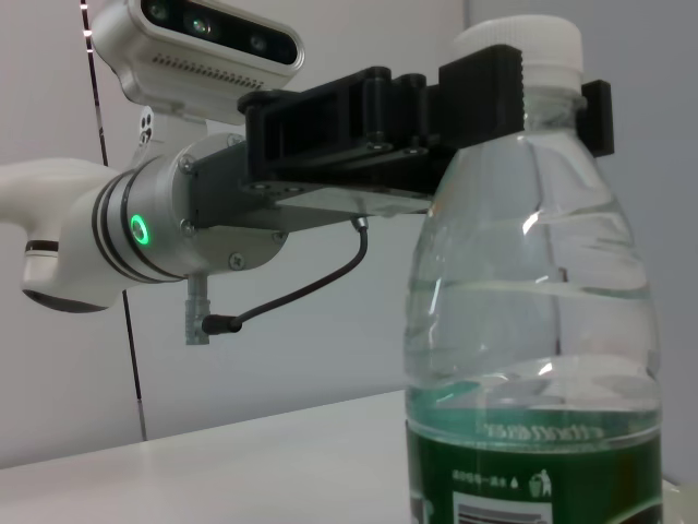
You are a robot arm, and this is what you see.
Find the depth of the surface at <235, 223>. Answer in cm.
20.0 centimeters
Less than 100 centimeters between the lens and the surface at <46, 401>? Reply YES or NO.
YES
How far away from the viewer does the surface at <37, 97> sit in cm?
64.6 centimeters
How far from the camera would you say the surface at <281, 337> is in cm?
76.6 centimeters
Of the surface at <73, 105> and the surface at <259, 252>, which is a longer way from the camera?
The surface at <73, 105>
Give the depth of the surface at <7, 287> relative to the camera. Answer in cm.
66.7 centimeters
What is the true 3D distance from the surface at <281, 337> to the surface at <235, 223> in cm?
57.7 centimeters
